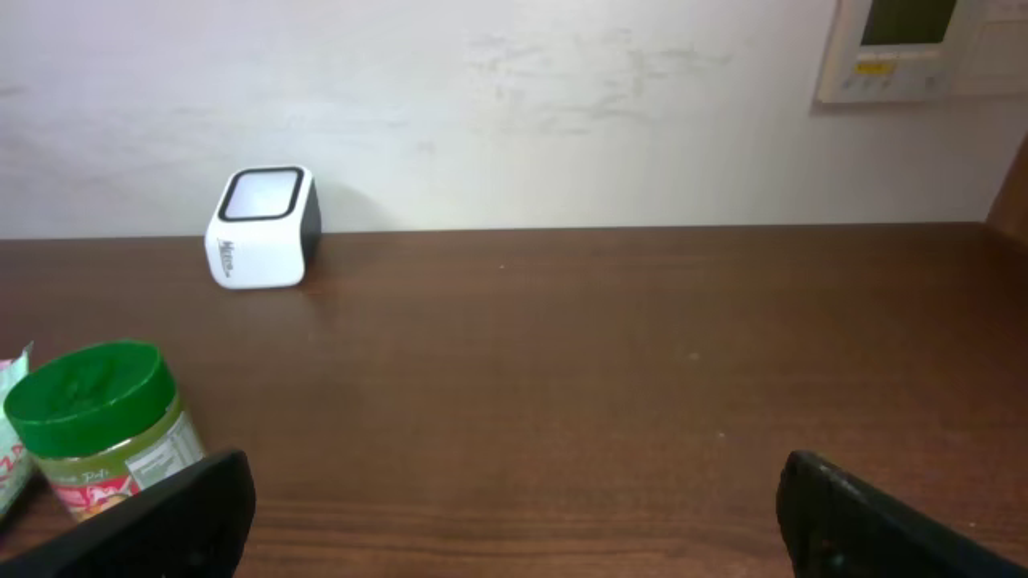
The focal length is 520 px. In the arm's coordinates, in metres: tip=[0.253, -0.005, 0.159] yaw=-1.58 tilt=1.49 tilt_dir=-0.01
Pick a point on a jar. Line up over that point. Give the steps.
Jar: at (93, 408)
Going straight down, the gripper lands: below the image
Error right in the image ~ -0.199 m
Error up in the image ~ 0.117 m
Image right, in the arm's axes = (cos(yaw), sin(yaw)) = (cos(-1.58), sin(-1.58)) = (-0.009, -1.000)
Image up, in the arm's axes = (-sin(yaw), cos(yaw)) = (1.000, -0.009)
Move = error right * image right + error up * image up = -0.199 * (-0.009, -1.000) + 0.117 * (1.000, -0.009) = (0.119, 0.198) m
New position = tip + move = (0.253, -0.005) + (0.119, 0.198) = (0.372, 0.193) m
Length of the move = sqrt(0.119**2 + 0.198**2) = 0.231 m
Lined up before the move (within 0.02 m)? 0.231 >= 0.02, so no
